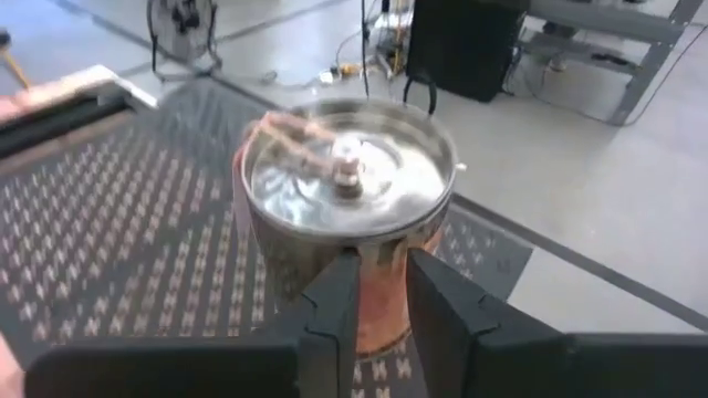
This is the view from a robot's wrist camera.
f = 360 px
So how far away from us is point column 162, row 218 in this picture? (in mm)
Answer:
225
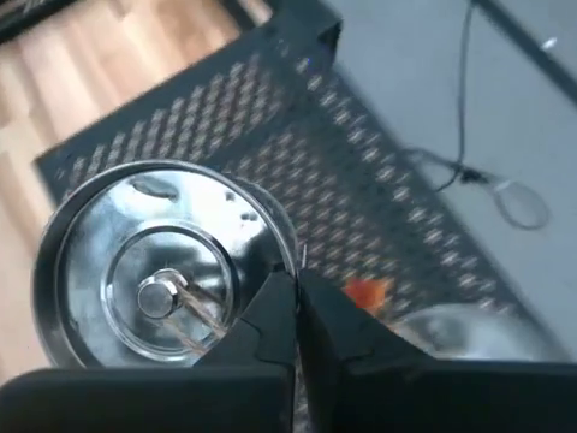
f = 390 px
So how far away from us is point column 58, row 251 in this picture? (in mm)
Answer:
128
